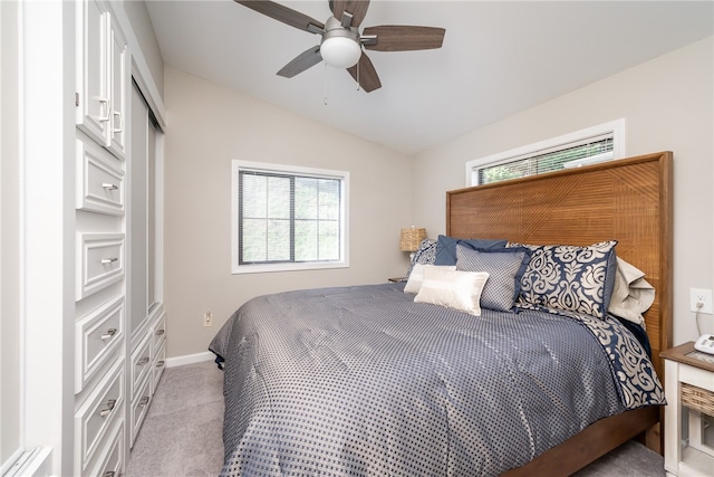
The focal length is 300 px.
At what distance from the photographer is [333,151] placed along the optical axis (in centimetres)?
362

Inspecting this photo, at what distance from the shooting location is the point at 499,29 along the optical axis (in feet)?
6.10

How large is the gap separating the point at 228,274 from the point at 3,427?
2.40m

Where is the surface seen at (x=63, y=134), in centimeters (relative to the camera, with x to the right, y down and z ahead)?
(-89, -31, 90)

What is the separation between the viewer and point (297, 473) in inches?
31.0

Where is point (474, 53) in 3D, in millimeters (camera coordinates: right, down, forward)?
(827, -1302, 2082)

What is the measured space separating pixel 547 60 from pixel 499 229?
1.32 meters

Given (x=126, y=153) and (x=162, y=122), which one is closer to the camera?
(x=126, y=153)

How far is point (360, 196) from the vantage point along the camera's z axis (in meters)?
3.79

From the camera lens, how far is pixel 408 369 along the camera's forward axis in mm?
1051

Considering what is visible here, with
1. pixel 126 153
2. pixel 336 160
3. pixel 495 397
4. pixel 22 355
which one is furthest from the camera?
pixel 336 160

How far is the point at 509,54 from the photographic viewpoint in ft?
6.64

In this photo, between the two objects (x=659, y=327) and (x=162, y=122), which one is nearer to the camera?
(x=659, y=327)

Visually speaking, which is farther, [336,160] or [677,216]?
[336,160]

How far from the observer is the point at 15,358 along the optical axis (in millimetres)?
819

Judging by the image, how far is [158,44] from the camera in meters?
2.54

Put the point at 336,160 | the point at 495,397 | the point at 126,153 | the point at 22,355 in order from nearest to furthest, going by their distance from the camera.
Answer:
1. the point at 22,355
2. the point at 495,397
3. the point at 126,153
4. the point at 336,160

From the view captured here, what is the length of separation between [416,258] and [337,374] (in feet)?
6.50

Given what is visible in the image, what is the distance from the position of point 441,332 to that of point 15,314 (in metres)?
1.49

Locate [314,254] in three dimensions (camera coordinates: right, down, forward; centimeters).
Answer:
(-53, 19, 367)

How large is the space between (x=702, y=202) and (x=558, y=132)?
99 centimetres

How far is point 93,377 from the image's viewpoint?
1158 mm

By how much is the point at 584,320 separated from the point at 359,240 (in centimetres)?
253
